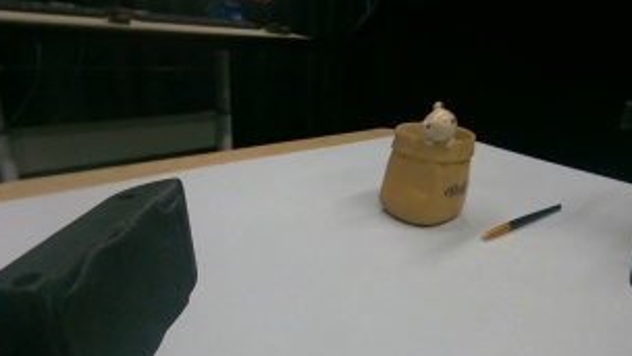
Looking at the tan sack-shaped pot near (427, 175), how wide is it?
Best guess: 7.9 centimetres.
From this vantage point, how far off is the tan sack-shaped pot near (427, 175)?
Its depth is about 39.1 centimetres.
